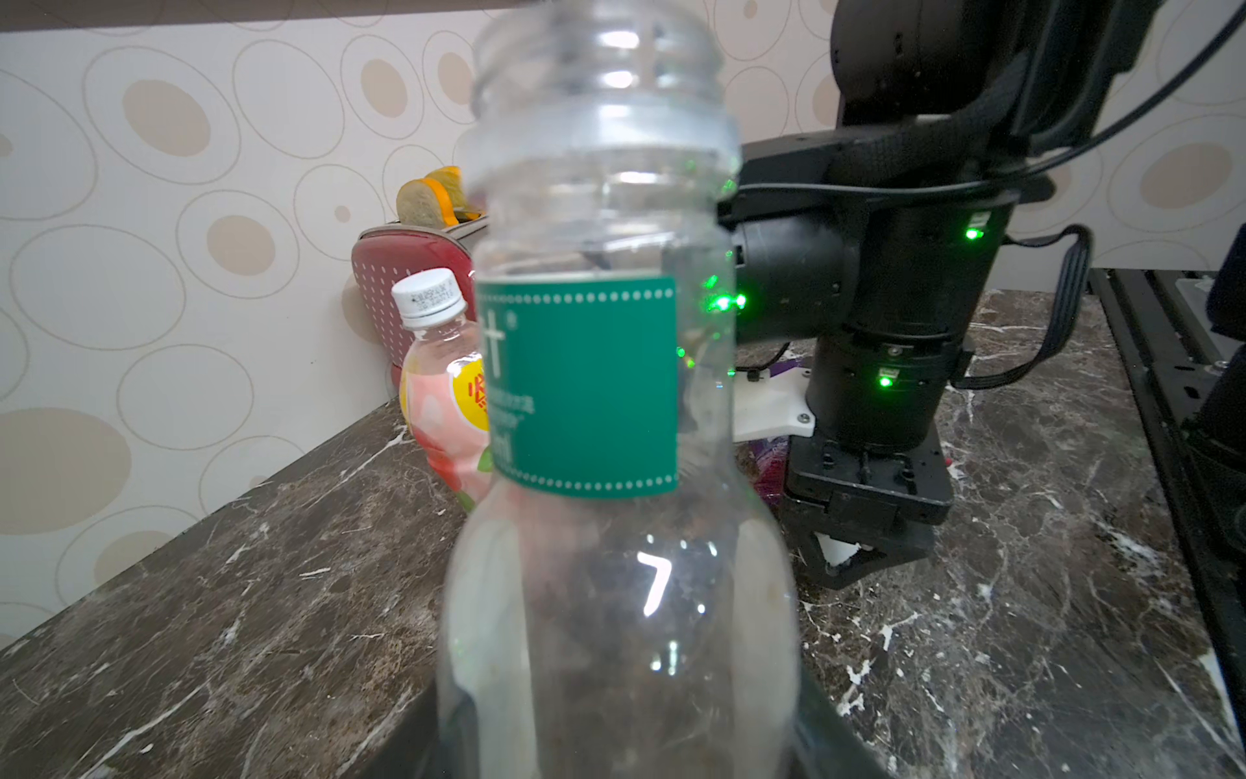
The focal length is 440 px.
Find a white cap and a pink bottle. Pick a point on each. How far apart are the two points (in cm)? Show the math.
White cap: pixel (429, 296), depth ≈ 20.6 cm
Pink bottle: pixel (445, 405), depth ≈ 21.4 cm
Gap in the image plane ≈ 4.9 cm
Depth gap = 21.4 - 20.6 = 0.8 cm
Distance = sqrt(gap in the image plane^2 + depth gap^2) = sqrt(4.9^2 + 0.8^2) = 5.0 cm
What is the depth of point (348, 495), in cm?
43.1
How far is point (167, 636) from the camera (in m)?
0.334
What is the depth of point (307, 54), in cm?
48.5
